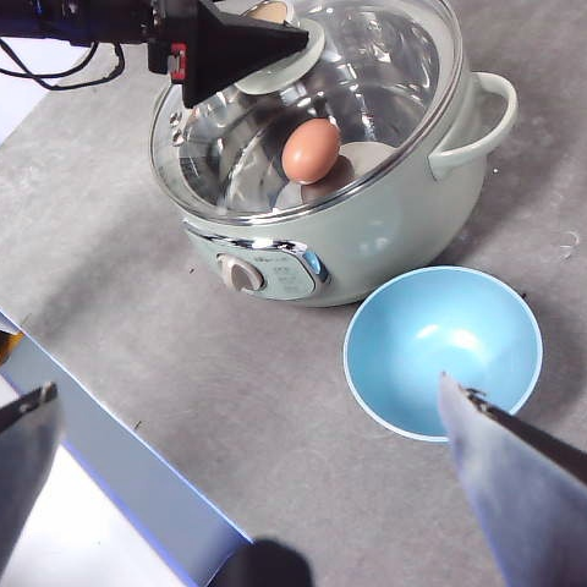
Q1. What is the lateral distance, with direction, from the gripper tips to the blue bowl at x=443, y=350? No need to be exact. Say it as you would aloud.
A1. Right by one hundred thirty-four millimetres.

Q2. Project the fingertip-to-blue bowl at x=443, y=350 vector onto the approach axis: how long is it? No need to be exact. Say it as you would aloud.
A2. Two hundred thirty-seven millimetres.

